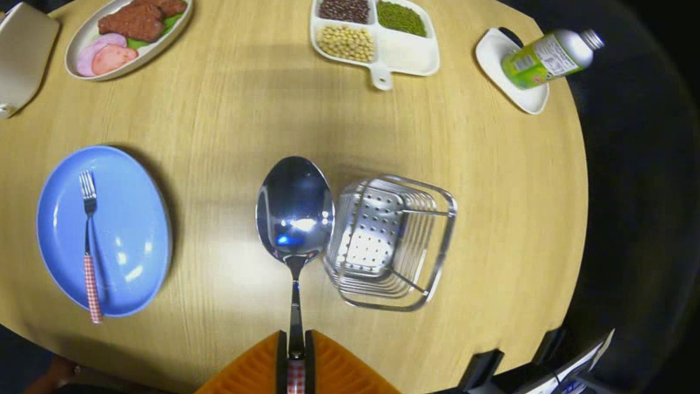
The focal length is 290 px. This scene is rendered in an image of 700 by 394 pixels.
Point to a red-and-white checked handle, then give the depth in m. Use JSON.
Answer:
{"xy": [92, 287], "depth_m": 0.194}

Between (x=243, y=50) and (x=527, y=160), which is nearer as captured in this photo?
(x=243, y=50)

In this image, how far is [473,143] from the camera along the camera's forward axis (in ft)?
1.028

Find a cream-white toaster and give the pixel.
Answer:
[4,62]

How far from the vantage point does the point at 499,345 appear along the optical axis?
12.36 inches

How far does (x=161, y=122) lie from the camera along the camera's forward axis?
0.838 feet

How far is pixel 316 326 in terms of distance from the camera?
0.277 meters

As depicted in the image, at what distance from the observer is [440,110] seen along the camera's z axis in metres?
0.308

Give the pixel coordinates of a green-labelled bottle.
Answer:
[550,56]

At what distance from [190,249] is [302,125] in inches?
7.44

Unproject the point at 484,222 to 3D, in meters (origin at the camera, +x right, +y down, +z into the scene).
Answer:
(0.161, 0.031, 0.312)

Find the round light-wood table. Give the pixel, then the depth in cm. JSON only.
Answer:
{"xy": [245, 112], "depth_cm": 27.3}

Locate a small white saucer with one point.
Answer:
(528, 99)

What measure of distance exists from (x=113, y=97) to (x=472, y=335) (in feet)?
1.876

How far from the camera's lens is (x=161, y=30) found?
0.240 m

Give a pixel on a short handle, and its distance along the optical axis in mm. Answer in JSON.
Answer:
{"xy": [381, 78], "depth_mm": 287}

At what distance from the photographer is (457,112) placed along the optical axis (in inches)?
12.28

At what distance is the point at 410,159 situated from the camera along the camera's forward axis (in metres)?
0.298

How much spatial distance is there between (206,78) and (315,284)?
0.288 m

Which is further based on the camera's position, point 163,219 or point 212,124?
point 212,124

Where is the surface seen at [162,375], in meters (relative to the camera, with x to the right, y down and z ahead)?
(-0.230, 0.264, 0.237)

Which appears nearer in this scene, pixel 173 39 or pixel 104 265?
pixel 104 265

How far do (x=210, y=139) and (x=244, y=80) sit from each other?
0.085 metres
